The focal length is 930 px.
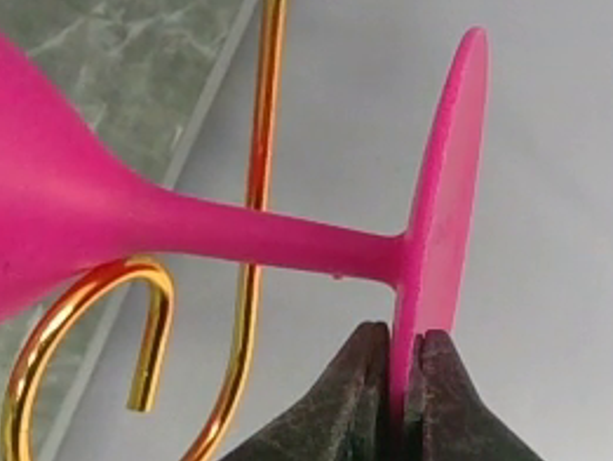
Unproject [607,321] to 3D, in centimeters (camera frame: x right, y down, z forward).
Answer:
(14.5, 4.4, 43.0)

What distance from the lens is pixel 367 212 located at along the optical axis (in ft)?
1.727

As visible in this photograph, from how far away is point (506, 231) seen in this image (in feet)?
1.562

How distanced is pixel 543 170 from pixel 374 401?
1.287ft

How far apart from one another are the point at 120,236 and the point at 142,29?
0.385 meters

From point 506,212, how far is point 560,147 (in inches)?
1.81

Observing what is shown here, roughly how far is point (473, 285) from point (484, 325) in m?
0.023

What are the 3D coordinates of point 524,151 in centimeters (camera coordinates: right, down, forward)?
(11.8, -4.3, 48.9)

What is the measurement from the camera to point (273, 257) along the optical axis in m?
0.155

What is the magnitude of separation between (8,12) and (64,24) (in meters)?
0.031

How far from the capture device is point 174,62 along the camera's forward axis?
54.3cm

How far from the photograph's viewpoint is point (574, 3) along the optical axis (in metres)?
0.509

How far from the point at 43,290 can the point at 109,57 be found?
364mm

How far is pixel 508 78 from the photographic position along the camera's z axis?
1.679 ft

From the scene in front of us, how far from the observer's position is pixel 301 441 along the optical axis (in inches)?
3.74

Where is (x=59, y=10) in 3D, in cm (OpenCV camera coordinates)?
(-12.0, -10.9, 47.7)

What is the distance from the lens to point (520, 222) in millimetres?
474

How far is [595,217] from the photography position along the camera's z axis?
453 mm
